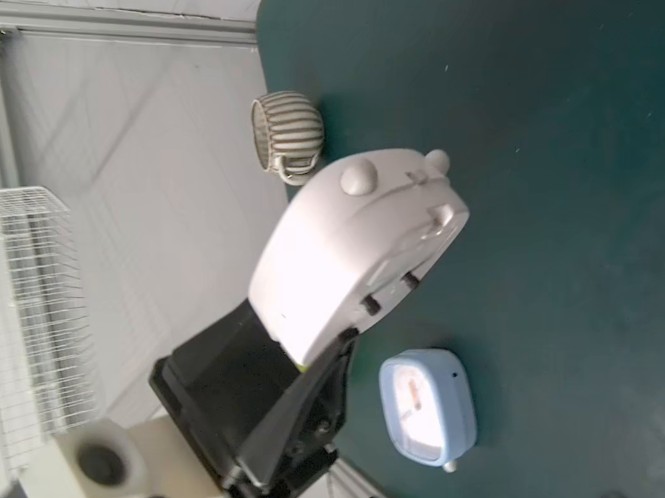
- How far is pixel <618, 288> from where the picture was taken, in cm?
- about 21.9 cm
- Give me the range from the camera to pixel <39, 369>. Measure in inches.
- about 25.2 in
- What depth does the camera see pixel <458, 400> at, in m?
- about 0.340 m
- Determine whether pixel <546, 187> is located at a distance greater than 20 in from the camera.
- no
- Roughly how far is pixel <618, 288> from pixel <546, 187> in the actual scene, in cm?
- about 7.0 cm
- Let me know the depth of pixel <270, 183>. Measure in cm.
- about 79.6 cm
